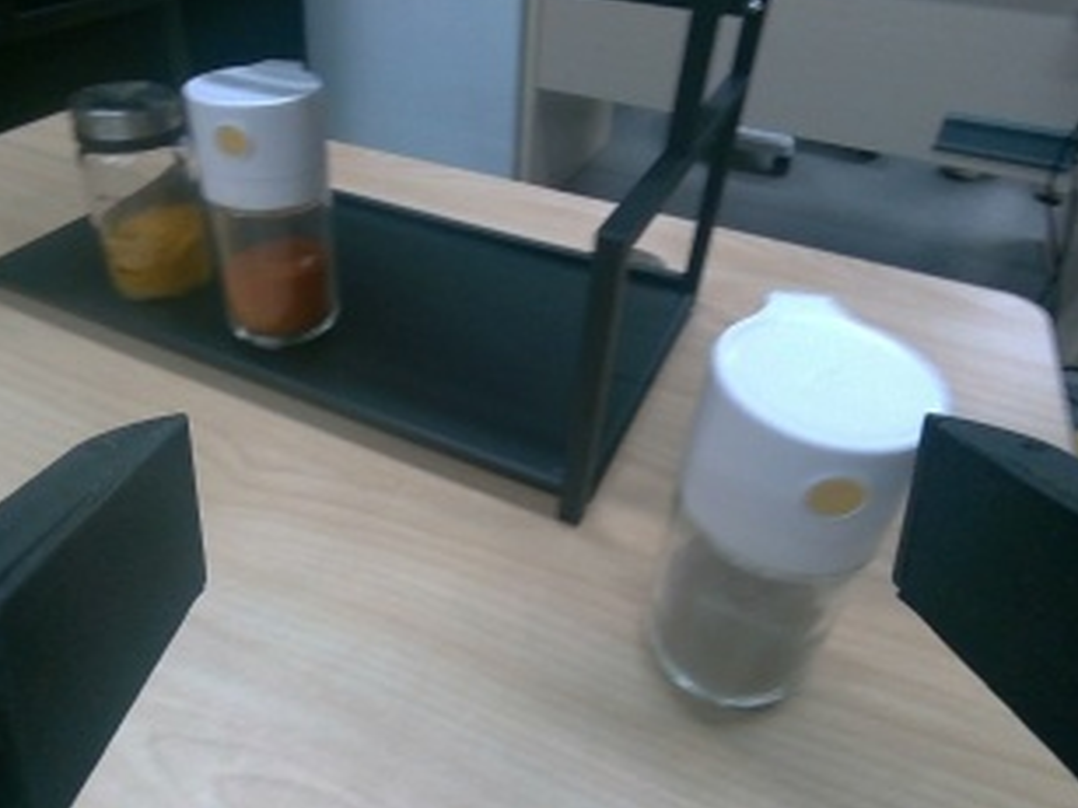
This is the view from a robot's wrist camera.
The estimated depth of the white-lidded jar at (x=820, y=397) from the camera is 7.0 inches.
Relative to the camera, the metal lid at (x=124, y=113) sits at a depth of 14.2 inches.
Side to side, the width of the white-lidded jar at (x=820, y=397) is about 1.9 inches.
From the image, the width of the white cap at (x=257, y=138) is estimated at 2.2 inches.
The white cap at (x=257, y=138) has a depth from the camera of 12.1 inches.
